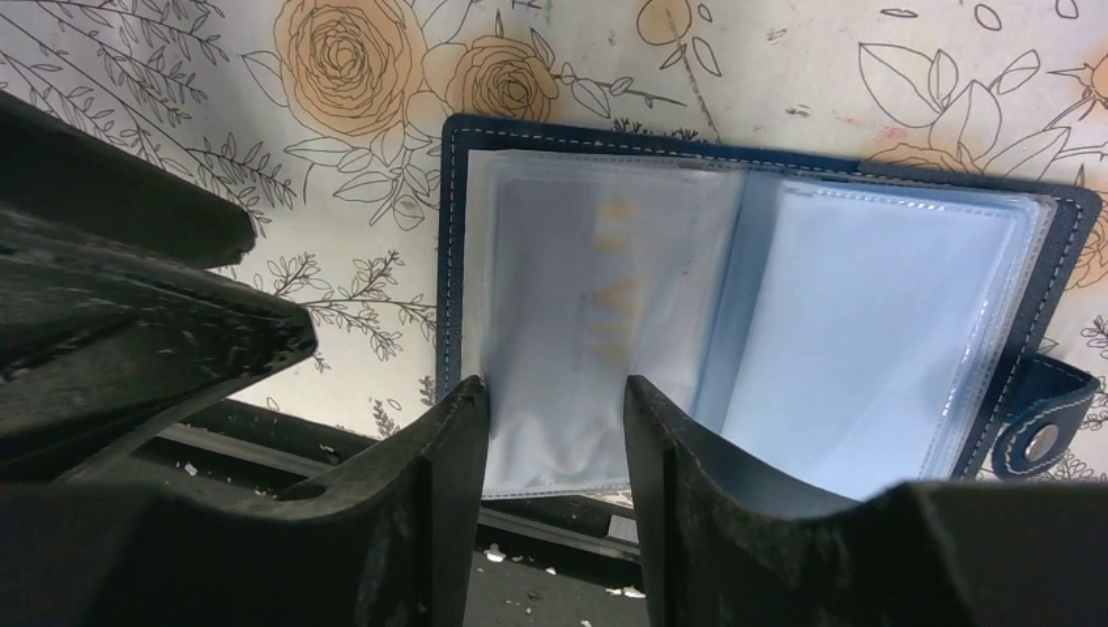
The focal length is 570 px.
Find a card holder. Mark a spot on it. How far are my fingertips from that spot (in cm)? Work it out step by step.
Where the fingertips would meet: pixel (556, 389), depth: about 14.9 cm
Card holder: pixel (767, 340), depth: about 14.5 cm
Forward = object depth - fingertip depth = 14.5 - 14.9 = -0.4 cm
Right of the fingertips: about 5.4 cm
Down from the fingertips: about -1.3 cm
Total distance = sqrt(forward^2 + right^2 + down^2) = sqrt((-0.4)^2 + 5.4^2 + (-1.3)^2) = 5.6 cm
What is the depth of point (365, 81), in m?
0.146
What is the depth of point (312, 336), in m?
0.122
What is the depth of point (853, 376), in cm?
14.5
